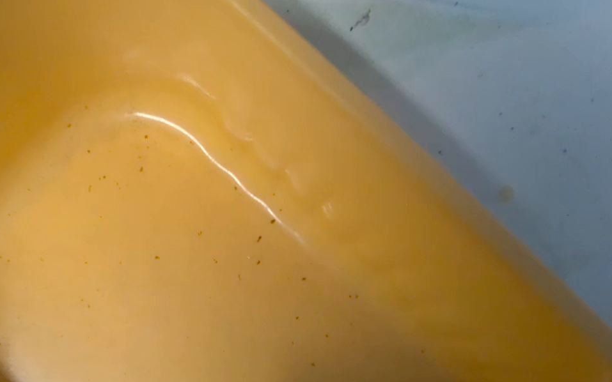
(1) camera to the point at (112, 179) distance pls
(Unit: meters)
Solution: I'd say 0.16m.
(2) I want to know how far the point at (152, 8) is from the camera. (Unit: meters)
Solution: 0.13m.
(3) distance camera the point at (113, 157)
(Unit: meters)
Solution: 0.16m or so.
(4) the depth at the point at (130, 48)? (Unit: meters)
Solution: Somewhere near 0.14m.
